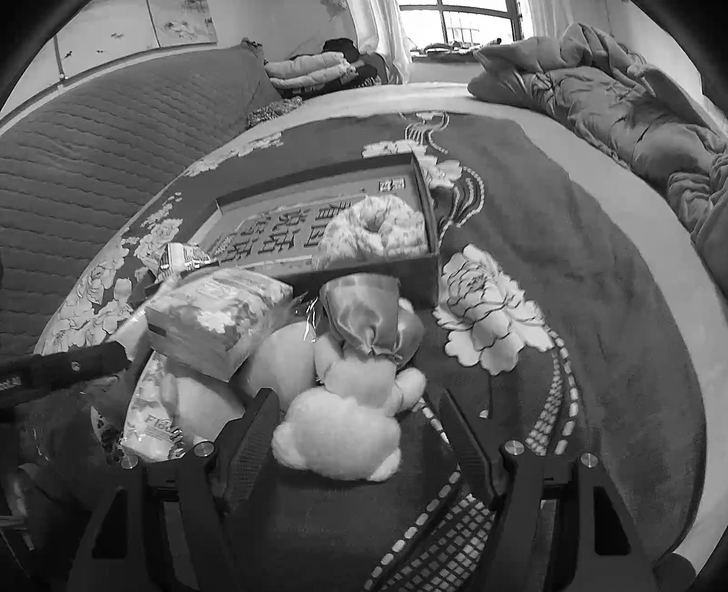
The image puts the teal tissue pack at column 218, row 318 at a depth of 10.8 centimeters.
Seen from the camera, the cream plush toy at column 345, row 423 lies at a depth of 11.2 centimeters.
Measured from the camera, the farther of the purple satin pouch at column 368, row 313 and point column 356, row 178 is point column 356, row 178.
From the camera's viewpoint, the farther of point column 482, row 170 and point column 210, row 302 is point column 482, row 170.
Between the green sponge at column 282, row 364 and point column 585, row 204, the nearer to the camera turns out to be the green sponge at column 282, row 364.
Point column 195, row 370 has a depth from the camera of 11.4 centimeters.
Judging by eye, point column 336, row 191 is 32.5 centimeters from the camera.
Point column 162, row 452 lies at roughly 10.9 centimeters from the camera.
